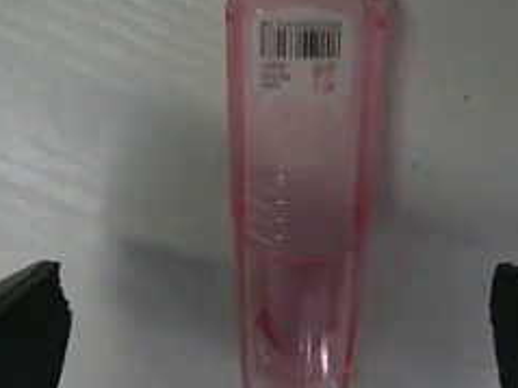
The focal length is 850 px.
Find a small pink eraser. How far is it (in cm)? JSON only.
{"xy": [306, 31], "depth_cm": 13.9}
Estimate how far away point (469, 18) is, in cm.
14.7
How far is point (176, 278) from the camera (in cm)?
16.6
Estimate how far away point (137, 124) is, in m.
0.157
